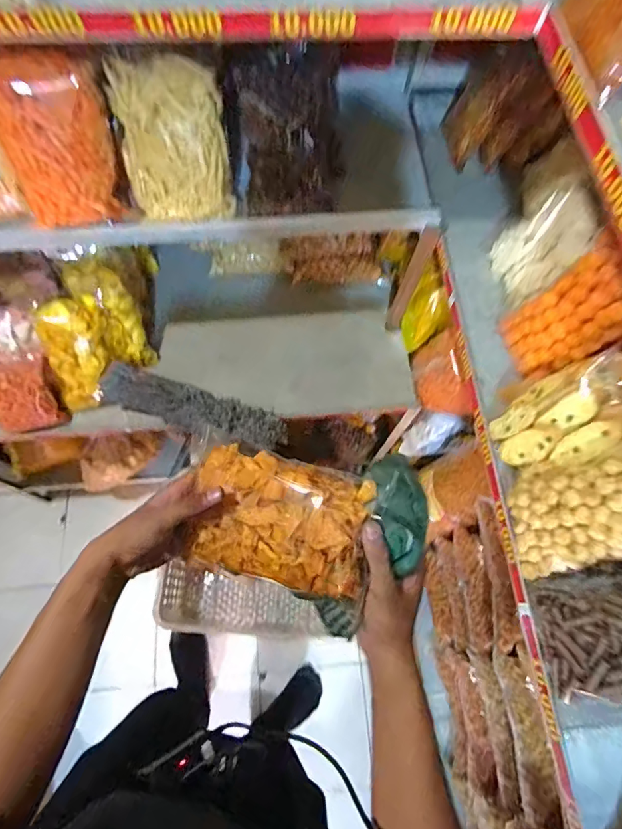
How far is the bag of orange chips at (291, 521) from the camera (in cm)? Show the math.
Edge pixels: (195, 470), (368, 516)
Physical span ≈ 17.3 cm
Span in the image = sqrt((368 - 195)^2 + (516 - 470)^2) = 179 px
Focal length ≈ 470 px
Distance = focal length * physical span / span in the image = 470 * 17.3 / 179 = 45.4 cm
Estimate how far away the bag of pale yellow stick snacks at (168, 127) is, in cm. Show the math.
Edge pixels: (158, 54), (180, 222)
Physical span ≈ 25.8 cm
Span in the image = sqrt((180 - 158)^2 + (222 - 54)^2) = 169 px
Distance = focal length * physical span / span in the image = 470 * 25.8 / 169 = 71.8 cm
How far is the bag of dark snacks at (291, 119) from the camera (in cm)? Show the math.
Edge pixels: (286, 42), (286, 215)
Physical span ≈ 27.5 cm
Span in the image = 215 - 42 = 173 px
Distance = focal length * physical span / span in the image = 470 * 27.5 / 173 = 74.7 cm
